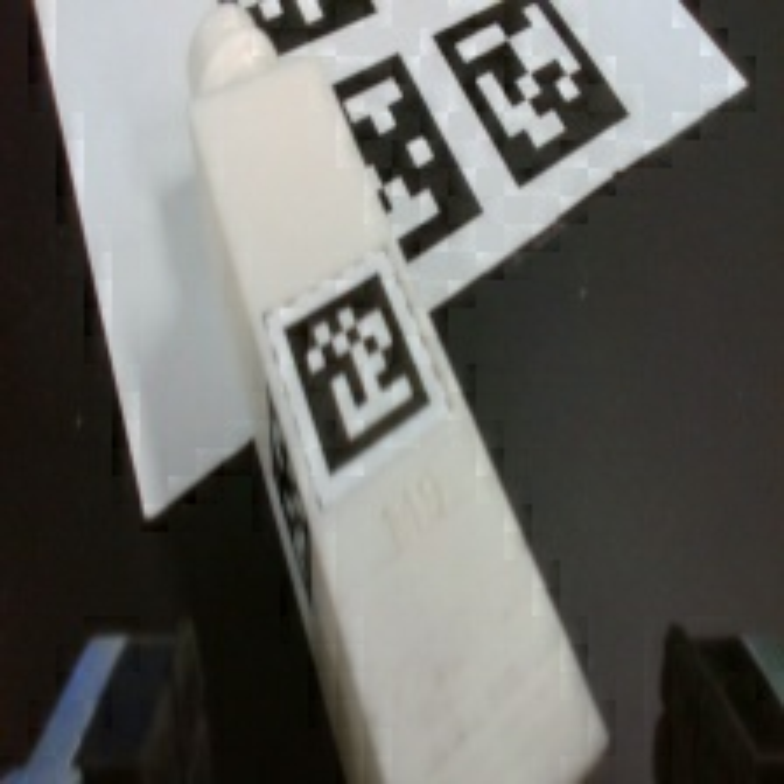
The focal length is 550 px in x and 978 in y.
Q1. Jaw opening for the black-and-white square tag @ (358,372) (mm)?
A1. 25 mm or so.

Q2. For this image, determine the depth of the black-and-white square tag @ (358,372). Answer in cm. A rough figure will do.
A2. Somewhere near 10 cm.

